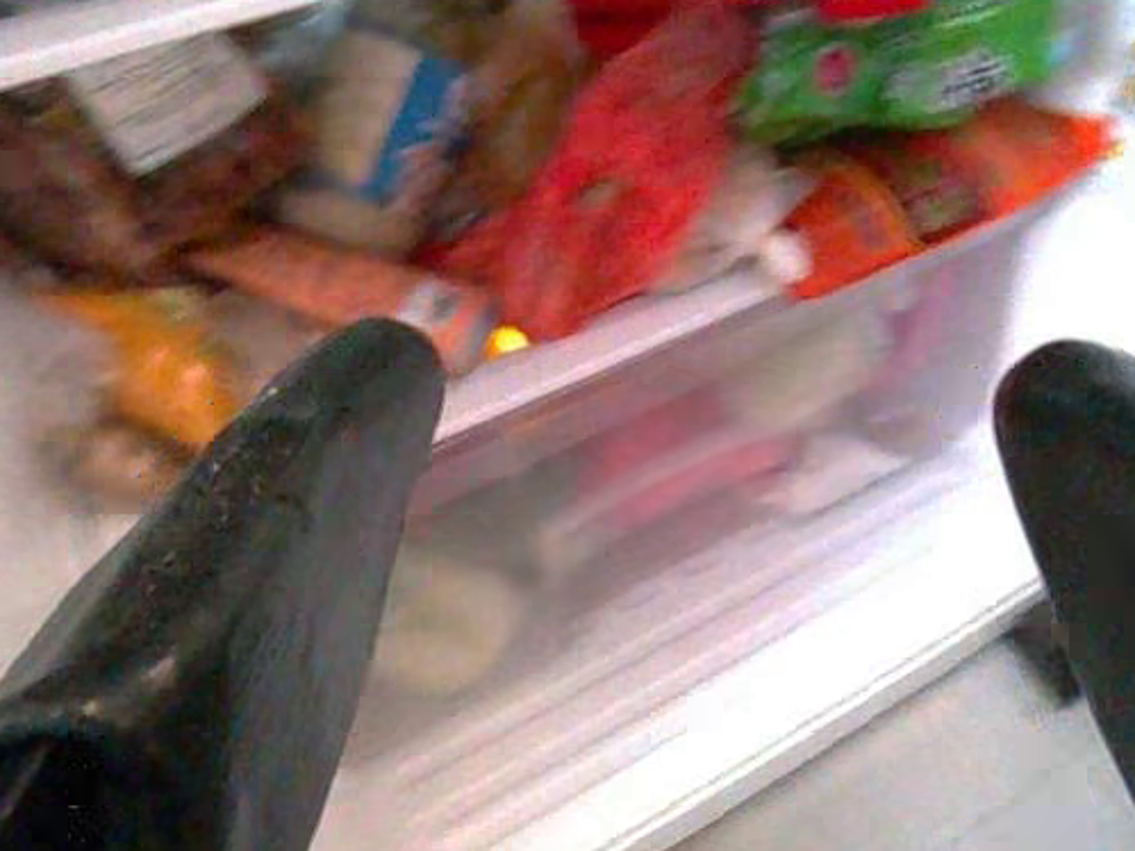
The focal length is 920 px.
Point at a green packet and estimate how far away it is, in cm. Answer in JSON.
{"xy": [899, 48], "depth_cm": 47.8}
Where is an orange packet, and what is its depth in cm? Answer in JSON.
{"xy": [933, 183], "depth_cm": 51.0}
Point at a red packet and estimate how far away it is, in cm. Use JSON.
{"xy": [606, 196], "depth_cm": 45.4}
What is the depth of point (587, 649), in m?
0.606
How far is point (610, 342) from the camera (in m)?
0.495
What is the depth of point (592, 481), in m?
0.578
